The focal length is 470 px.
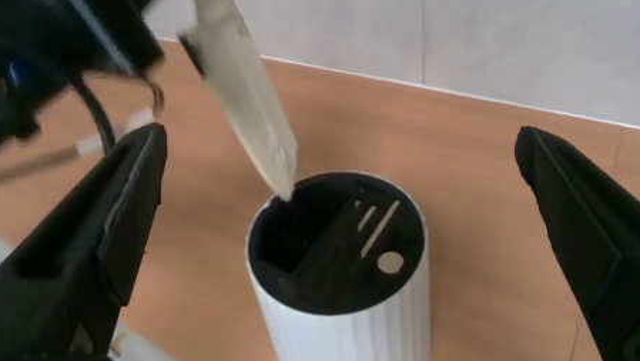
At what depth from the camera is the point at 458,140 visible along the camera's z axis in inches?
30.37

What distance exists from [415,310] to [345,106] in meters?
0.56

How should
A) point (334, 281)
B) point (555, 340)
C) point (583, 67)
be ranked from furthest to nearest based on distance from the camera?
point (583, 67)
point (555, 340)
point (334, 281)

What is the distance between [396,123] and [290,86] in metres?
0.24

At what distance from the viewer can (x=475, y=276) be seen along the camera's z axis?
1.919 ft

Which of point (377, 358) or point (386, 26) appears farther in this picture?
point (386, 26)

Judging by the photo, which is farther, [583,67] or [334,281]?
[583,67]

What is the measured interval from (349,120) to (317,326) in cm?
55.0

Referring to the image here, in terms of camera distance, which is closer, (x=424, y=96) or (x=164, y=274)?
(x=164, y=274)

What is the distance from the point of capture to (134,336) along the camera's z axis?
23.03 inches

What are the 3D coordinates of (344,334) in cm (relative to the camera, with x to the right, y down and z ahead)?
(1.8, 11.2, 34.8)

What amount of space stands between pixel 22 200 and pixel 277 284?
2.191 ft

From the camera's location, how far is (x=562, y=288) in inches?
21.98

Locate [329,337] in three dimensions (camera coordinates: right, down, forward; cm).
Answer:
(0.7, 11.5, 35.3)

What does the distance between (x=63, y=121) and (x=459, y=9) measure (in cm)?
83.8

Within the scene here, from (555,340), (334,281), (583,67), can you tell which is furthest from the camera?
(583,67)

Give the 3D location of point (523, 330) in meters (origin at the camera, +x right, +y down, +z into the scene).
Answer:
(0.225, 0.165, 0.529)

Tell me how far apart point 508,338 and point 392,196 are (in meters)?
0.24

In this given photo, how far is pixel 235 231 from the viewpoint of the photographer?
2.265ft

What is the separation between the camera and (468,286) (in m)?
0.58

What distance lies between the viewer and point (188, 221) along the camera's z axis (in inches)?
28.33

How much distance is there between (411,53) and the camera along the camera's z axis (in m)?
0.82

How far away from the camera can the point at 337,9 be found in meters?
0.84
